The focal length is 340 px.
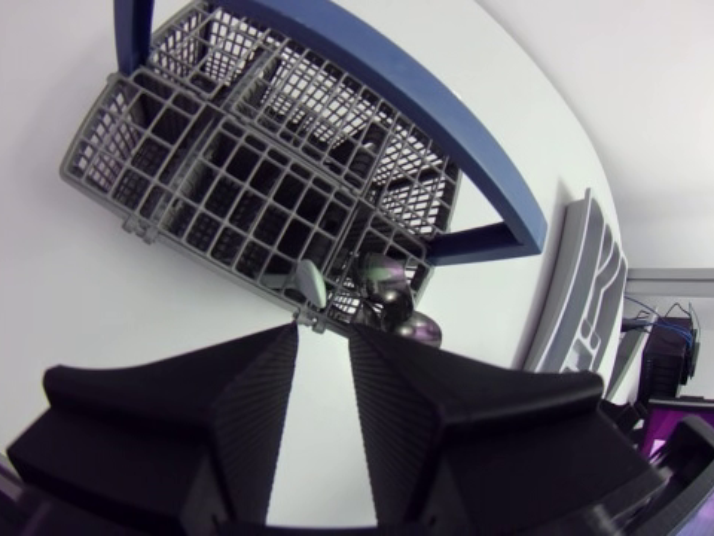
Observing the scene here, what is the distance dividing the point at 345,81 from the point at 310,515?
42.3cm

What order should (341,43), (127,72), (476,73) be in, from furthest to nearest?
(476,73)
(127,72)
(341,43)

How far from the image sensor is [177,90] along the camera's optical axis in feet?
0.445

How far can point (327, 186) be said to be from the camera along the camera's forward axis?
0.599 feet

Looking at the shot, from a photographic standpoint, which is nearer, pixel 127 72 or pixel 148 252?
pixel 127 72

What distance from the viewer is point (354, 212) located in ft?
0.626

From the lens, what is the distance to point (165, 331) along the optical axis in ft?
0.801

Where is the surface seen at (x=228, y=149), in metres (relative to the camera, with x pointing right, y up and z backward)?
(-0.068, 0.062, -0.161)

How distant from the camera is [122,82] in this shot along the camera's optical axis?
0.402 feet

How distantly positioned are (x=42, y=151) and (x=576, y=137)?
0.865 metres

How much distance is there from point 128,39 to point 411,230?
18.8 cm

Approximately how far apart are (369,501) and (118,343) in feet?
1.092

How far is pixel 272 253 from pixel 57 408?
136 millimetres

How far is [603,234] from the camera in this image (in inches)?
19.90

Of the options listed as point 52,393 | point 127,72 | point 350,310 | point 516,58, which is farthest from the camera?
point 516,58

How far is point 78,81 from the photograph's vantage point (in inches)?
7.49

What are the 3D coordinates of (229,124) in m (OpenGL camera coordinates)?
(-0.065, 0.074, -0.154)

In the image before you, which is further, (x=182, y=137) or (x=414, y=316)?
(x=414, y=316)

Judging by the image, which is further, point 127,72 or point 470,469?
point 127,72

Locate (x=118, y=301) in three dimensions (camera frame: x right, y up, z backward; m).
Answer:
(-0.193, -0.031, -0.224)

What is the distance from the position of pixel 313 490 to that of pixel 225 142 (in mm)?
347

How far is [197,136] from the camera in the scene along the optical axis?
14.9cm

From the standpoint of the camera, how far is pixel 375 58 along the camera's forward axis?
8.2 centimetres
